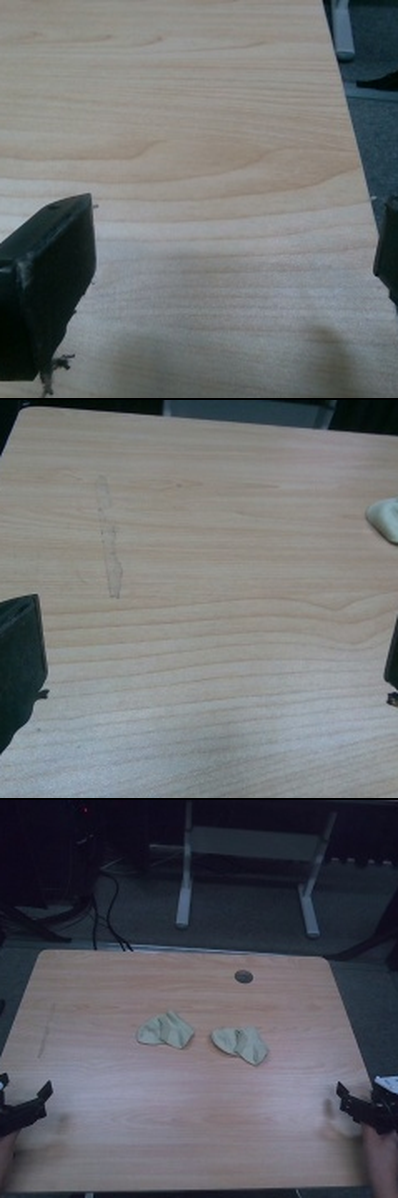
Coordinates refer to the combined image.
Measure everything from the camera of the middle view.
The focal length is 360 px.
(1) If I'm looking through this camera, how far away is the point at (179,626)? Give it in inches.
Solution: That's 7.0in.
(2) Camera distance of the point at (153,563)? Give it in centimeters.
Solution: It's 21.4cm away.
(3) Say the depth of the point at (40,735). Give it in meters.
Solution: Depth: 0.125m.
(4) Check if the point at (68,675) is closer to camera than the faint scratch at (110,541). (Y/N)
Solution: Y
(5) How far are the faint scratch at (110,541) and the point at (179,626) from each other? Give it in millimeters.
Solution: About 82mm apart.
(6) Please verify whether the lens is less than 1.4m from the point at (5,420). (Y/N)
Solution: Y
